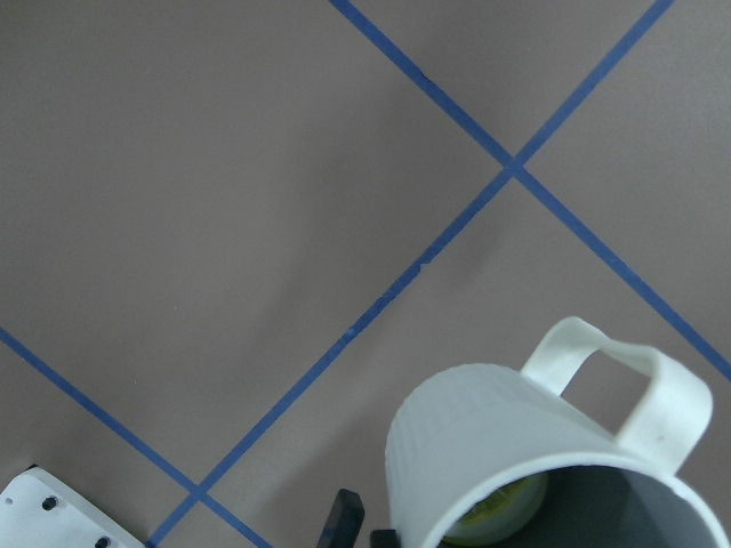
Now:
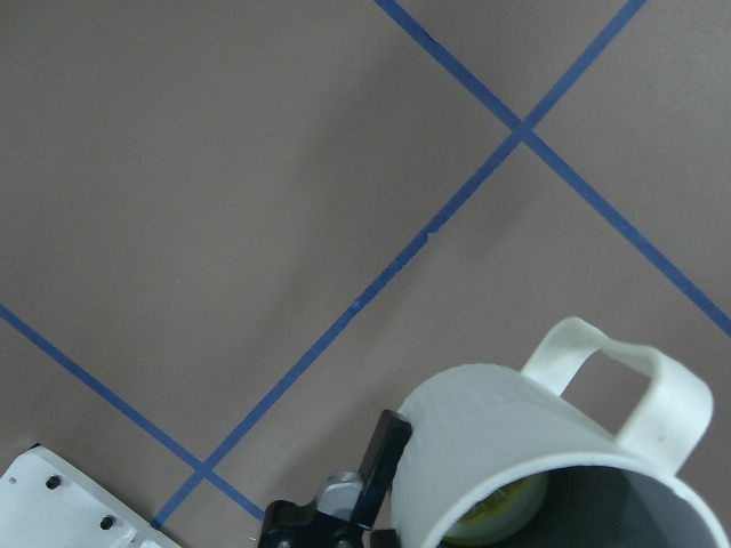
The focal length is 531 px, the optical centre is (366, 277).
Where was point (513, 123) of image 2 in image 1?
[505, 160]
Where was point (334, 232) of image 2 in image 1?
[329, 261]
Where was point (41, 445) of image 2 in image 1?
[38, 466]
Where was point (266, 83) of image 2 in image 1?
[265, 118]
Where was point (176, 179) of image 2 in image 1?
[176, 208]
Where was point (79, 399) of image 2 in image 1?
[76, 421]
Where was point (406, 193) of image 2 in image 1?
[400, 225]
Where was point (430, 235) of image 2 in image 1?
[423, 266]
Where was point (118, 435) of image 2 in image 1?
[114, 457]
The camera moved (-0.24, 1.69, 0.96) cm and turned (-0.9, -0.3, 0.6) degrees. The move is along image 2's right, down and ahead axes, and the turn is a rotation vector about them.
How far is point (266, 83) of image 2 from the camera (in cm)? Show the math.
In image 1: (265, 118)
Lens distortion: small
Corrected for the turn = (265, 118) rotated by (0.9, 0.3, -0.6) degrees = (266, 110)
Shift in y = 110 − 83 = 27 px
Pixels from centre = 110 − 277 = -167 px
Depth = (focal length × move down − pixels from centre × move ahead) / shift = (531 × 1.69 − (-167) × 0.96) / 27 = (897.39 − (-160.32)) / 27 = 1057.71 / 27 = 39.2 cm
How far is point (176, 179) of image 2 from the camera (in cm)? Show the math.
In image 1: (176, 208)
Lens distortion: small
Corrected for the turn = (176, 208) rotated by (0.9, 0.3, -0.6) degrees = (178, 202)
Shift in y = 202 − 179 = 23 px
Pixels from centre = 202 − 277 = -75 px
Depth = (focal length × move down − pixels from centre × move ahead) / shift = (531 × 1.69 − (-75) × 0.96) / 23 = (897.39 − (-72)) / 23 = 969.39 / 23 = 42.1 cm
